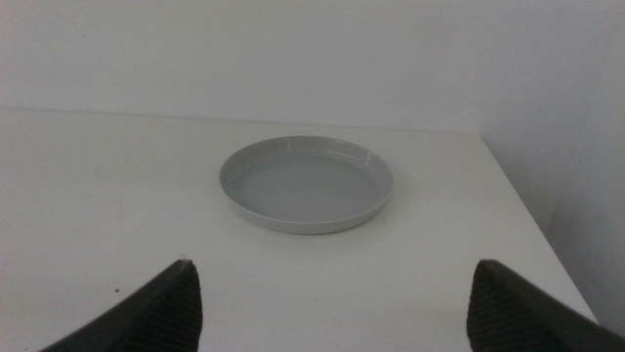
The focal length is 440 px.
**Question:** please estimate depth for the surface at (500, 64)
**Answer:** About 0.576 metres from the camera.

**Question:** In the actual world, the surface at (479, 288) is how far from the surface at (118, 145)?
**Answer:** Somewhere around 0.524 metres.

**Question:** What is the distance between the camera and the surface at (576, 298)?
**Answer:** That's 0.349 metres.

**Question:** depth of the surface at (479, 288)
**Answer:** Its depth is about 0.112 metres.

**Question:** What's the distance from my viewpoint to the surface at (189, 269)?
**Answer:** It's 0.109 metres away.

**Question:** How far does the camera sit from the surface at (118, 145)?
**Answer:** The depth is 0.551 metres.

